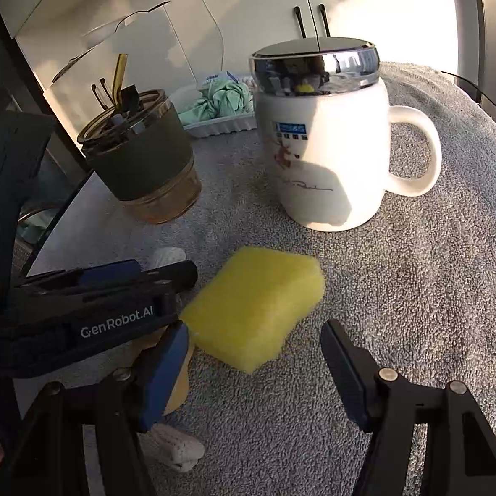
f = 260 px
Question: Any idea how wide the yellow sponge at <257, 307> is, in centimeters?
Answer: Roughly 7.0 cm.

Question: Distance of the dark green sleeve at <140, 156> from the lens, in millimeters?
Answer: Roughly 171 mm.

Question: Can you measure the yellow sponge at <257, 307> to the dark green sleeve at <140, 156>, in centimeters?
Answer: Roughly 14.2 cm.

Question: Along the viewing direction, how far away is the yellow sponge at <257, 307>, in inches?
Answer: Roughly 4.9 in.

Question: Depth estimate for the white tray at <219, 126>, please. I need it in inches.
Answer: Roughly 11.7 in.

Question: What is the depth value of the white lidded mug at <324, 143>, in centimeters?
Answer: Roughly 12.1 cm.

